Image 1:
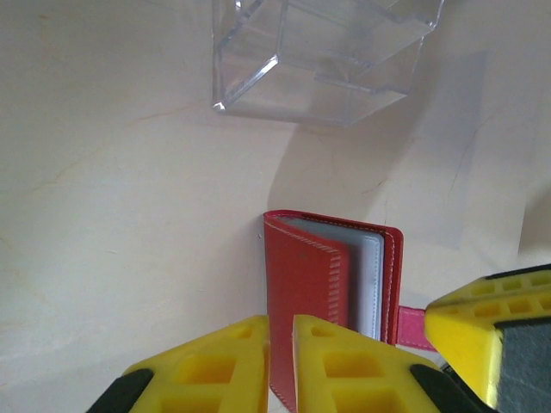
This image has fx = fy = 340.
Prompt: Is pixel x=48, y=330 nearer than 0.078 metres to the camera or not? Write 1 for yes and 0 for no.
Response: 0

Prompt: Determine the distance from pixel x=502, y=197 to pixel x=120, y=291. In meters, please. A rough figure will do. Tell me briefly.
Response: They're about 0.51 metres apart.

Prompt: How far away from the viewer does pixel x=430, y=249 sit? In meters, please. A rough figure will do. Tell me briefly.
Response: I'd say 0.34 metres.

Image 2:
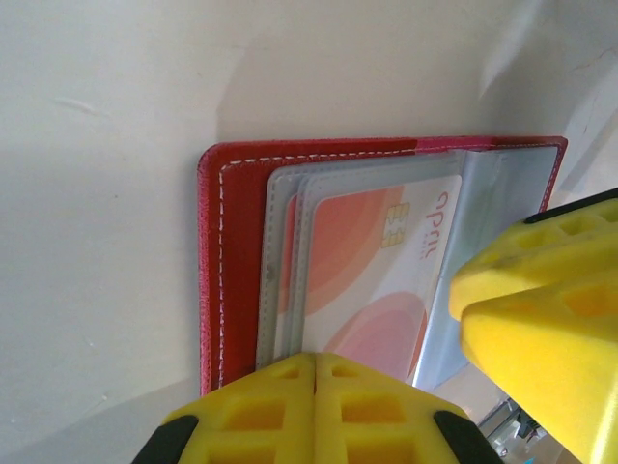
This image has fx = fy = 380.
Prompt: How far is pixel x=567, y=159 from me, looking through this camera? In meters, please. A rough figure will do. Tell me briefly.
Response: It's about 0.18 metres away.

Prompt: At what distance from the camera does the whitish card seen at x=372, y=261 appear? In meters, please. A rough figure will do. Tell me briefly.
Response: It's 0.09 metres away.

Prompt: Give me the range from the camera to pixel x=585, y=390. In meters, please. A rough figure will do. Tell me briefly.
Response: I'd say 0.08 metres.

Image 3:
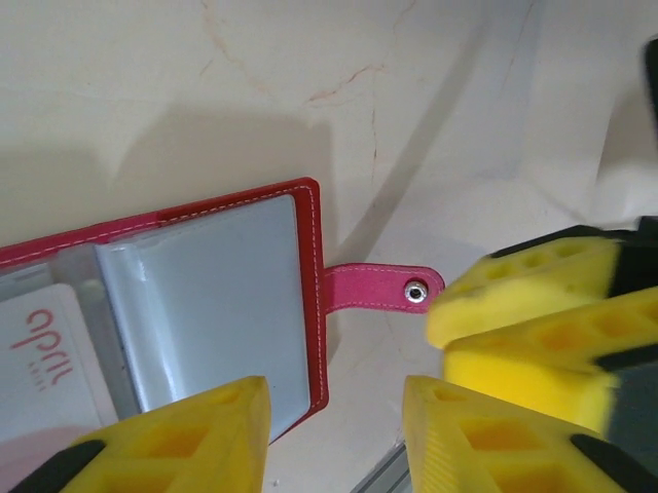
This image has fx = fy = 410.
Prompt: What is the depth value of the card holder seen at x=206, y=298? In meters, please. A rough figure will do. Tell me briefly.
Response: I'd estimate 0.12 metres.

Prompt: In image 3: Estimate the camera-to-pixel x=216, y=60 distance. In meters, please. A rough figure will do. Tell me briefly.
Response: That's 0.11 metres.

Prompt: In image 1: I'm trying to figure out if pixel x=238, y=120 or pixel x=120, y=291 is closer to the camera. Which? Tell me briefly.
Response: Pretty sure it's pixel x=120, y=291.

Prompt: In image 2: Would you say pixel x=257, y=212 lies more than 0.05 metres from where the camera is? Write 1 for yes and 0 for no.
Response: 1

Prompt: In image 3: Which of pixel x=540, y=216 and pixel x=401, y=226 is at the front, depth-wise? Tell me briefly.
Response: Closer: pixel x=401, y=226

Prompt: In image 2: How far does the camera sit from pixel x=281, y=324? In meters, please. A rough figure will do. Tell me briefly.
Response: It's roughly 0.08 metres from the lens.

